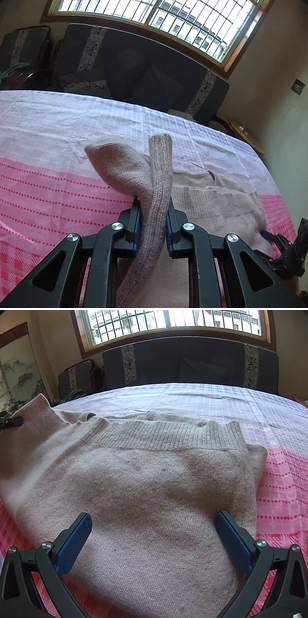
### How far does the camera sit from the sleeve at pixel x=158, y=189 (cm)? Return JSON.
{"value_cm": 10.5}

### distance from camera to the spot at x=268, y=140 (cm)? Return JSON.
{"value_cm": 137.9}

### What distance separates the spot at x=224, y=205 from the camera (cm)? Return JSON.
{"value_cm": 25.8}

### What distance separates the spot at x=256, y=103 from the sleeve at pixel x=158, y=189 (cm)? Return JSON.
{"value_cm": 213.7}

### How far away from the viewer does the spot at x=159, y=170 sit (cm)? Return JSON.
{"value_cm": 11.5}

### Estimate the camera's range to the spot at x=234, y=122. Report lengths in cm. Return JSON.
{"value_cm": 136.8}

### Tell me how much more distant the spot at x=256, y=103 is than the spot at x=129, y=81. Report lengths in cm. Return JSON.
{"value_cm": 51.6}

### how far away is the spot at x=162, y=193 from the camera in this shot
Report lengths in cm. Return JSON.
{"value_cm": 10.4}

